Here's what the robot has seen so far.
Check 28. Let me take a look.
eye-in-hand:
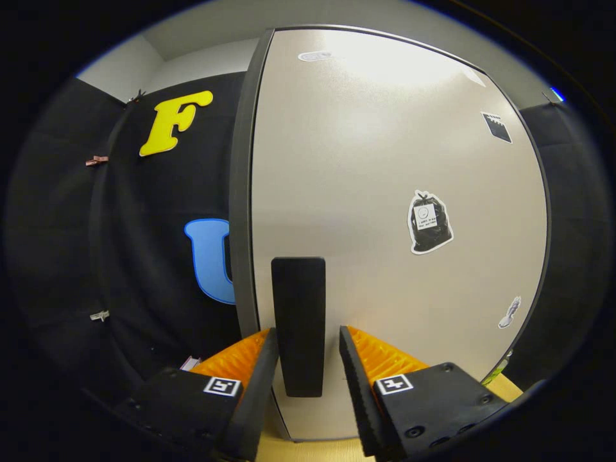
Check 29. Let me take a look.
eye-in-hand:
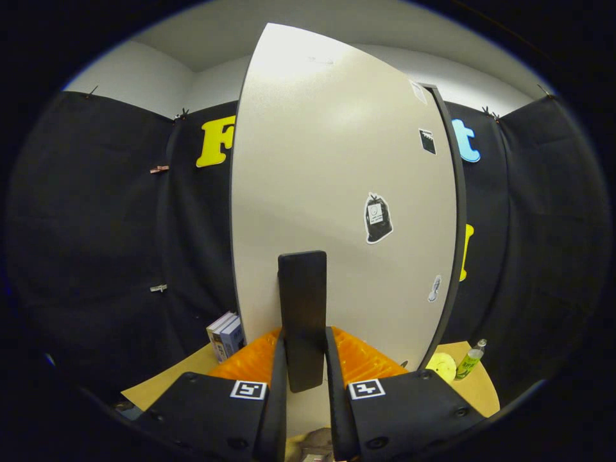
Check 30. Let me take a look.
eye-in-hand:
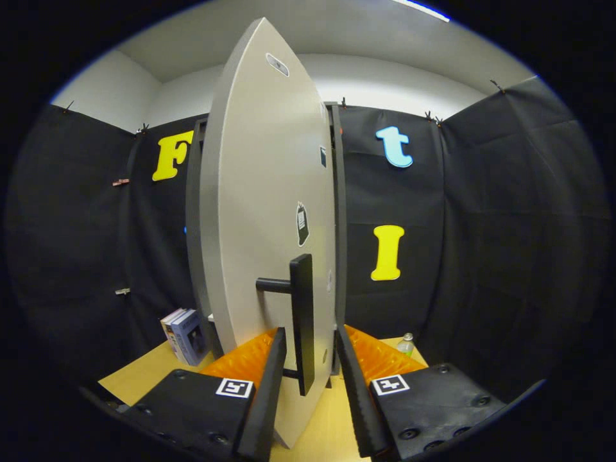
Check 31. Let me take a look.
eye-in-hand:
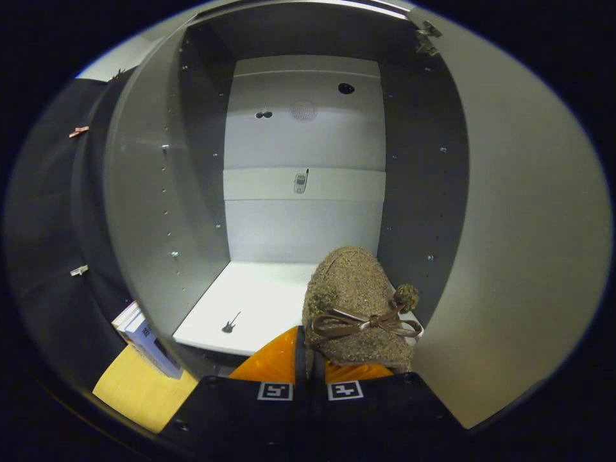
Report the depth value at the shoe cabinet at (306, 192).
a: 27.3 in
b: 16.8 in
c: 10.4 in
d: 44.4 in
b
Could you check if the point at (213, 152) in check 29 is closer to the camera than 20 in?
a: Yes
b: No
b
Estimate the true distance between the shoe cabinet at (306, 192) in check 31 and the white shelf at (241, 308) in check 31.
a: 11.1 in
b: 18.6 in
a
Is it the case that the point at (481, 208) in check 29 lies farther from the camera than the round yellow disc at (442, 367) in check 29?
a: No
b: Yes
b
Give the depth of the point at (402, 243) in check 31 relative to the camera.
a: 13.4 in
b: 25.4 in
a
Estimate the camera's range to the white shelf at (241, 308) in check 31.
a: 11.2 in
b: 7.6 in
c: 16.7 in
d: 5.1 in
a
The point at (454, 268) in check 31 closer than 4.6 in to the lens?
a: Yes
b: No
b
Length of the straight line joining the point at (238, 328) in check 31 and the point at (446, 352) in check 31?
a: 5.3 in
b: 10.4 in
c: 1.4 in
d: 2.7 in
b
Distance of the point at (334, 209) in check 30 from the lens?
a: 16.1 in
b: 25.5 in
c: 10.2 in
a
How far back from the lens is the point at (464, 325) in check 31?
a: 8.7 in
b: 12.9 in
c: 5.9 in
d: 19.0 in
c
